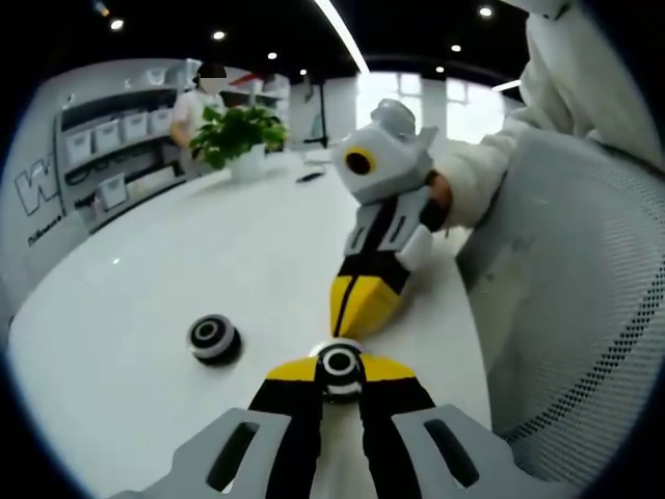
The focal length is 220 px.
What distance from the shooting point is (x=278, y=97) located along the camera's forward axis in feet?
11.149

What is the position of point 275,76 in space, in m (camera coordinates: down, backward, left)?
(-3.522, -3.181, 1.214)

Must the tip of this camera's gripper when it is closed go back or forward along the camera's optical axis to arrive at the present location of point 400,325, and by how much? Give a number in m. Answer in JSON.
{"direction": "forward", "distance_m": 0.051}

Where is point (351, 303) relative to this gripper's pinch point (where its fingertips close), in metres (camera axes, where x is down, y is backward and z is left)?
(-0.026, -0.031, -0.006)

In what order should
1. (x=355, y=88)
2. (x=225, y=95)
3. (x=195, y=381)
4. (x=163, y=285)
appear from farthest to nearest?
(x=355, y=88) → (x=225, y=95) → (x=163, y=285) → (x=195, y=381)

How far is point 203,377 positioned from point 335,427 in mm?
101

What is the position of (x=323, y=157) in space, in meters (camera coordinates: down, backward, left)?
(-0.544, -1.152, 0.076)

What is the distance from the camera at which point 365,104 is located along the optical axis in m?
4.193

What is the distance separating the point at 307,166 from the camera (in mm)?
874

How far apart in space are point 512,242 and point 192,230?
0.499 meters

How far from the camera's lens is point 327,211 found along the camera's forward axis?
1.275ft

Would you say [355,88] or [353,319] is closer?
[353,319]

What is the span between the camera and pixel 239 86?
8.272 feet

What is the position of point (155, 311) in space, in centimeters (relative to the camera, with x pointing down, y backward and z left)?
(6.2, -17.5, 20.0)

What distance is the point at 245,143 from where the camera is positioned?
24.72 inches

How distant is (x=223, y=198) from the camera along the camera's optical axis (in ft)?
1.791

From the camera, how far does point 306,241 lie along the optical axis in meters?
0.293

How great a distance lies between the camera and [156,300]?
7.49 inches

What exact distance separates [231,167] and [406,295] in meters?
0.757

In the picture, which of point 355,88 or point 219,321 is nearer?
point 219,321

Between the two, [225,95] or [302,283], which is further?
[225,95]

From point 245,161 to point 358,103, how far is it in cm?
480.8

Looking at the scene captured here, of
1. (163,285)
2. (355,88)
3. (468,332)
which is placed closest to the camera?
(468,332)

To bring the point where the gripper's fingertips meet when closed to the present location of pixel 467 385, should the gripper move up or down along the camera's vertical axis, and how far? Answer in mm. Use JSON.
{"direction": "down", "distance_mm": 30}

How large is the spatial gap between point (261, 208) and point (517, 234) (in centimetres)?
43.7

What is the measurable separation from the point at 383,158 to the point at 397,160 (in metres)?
0.011

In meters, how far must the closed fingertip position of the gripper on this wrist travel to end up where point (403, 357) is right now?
0.053
